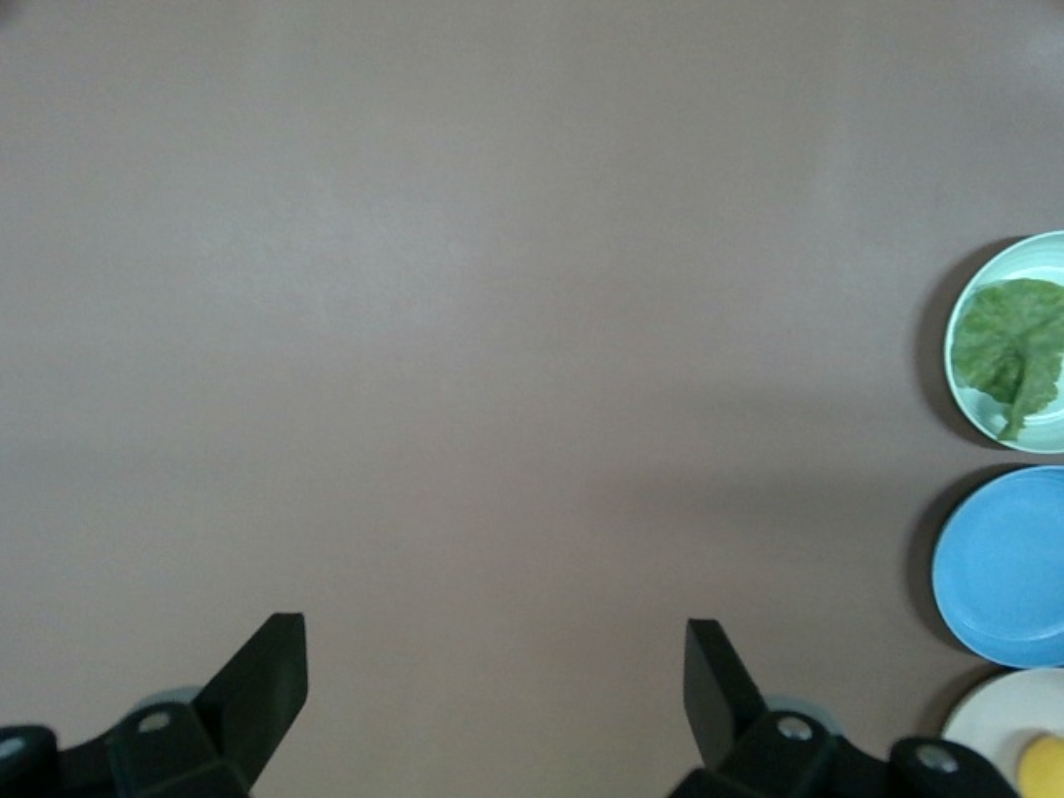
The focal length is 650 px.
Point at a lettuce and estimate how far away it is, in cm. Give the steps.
Pixel: (1006, 353)
Opposite edges: (1007, 281), (1007, 439)
Apparent size = 439 - 281 = 158 px
Physical size ≈ 14.6 cm
Distance from the camera = focal length · physical size / apparent size = 650 · 14.6 / 158 = 60.1 cm
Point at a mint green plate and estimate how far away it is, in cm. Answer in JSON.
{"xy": [1036, 258], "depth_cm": 57.8}
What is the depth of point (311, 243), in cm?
59.8
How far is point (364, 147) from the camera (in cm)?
58.6
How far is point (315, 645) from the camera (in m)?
0.641
